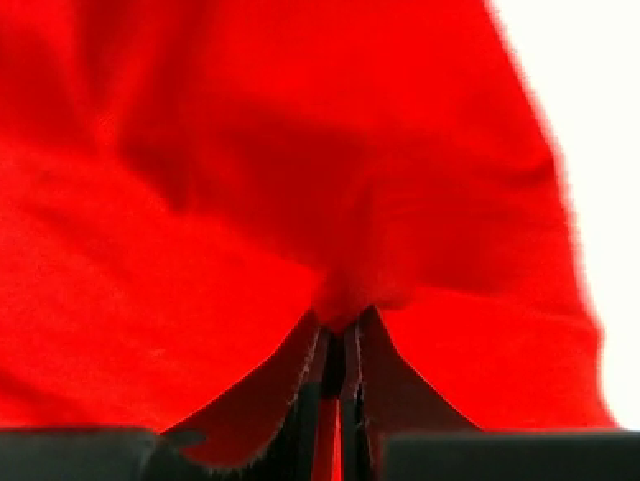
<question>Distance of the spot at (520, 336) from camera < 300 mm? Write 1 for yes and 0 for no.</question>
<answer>1</answer>
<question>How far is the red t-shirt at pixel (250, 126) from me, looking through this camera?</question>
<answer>Seen from the camera, the red t-shirt at pixel (250, 126) lies at a depth of 140 mm.</answer>
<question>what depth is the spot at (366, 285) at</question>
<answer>The picture puts the spot at (366, 285) at a depth of 160 mm.</answer>
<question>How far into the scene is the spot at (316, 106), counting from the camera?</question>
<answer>In this image, the depth of the spot at (316, 106) is roughly 138 mm.</answer>
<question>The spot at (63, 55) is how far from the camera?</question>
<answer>Relative to the camera, the spot at (63, 55) sits at a depth of 132 mm.</answer>
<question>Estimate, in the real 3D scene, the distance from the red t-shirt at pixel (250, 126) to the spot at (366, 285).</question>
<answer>As the crow flies, the red t-shirt at pixel (250, 126) to the spot at (366, 285) is 48 mm.</answer>
